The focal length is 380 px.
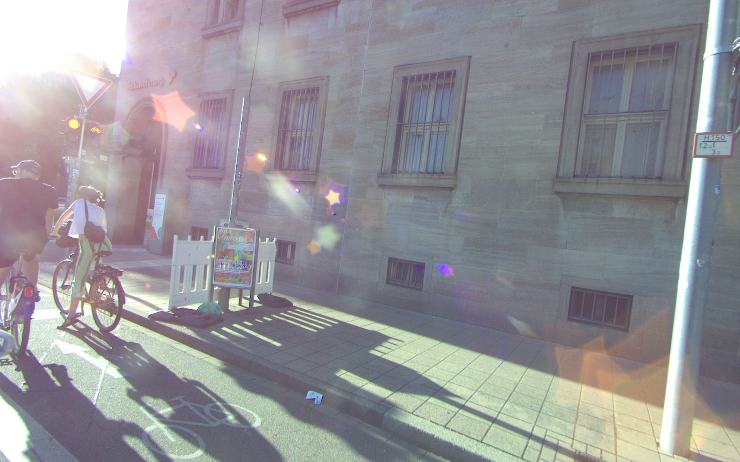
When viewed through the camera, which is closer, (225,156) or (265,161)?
(265,161)

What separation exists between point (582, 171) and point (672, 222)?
1471mm

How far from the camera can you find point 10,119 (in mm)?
31995

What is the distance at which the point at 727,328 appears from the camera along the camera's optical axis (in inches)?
198

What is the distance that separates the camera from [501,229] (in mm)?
6663

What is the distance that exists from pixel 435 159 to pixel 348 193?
2.11 m

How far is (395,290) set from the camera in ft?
25.1

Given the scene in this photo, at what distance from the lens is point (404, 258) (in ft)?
24.9

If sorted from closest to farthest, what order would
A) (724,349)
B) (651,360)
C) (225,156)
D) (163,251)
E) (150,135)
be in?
(724,349) < (651,360) < (225,156) < (163,251) < (150,135)

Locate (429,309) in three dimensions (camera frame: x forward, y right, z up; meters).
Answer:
(7.23, 1.09, -1.24)

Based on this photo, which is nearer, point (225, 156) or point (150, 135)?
point (225, 156)

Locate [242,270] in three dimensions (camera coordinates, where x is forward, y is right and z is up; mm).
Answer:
(5805, -1972, -425)

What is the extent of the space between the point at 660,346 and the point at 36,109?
46.5 m

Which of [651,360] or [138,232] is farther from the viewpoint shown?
[138,232]

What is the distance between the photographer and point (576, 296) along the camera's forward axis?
6.12m

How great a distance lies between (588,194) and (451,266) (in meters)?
2.50

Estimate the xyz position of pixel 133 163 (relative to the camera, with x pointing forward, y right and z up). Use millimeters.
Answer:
(13895, -8701, 2753)

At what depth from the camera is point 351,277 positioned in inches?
323

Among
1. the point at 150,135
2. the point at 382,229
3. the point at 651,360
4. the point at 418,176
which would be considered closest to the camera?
the point at 651,360

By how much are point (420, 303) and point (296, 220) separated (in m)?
3.66

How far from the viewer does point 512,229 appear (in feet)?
21.5

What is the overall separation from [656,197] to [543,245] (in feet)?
5.42

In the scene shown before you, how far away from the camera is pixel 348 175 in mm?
8418
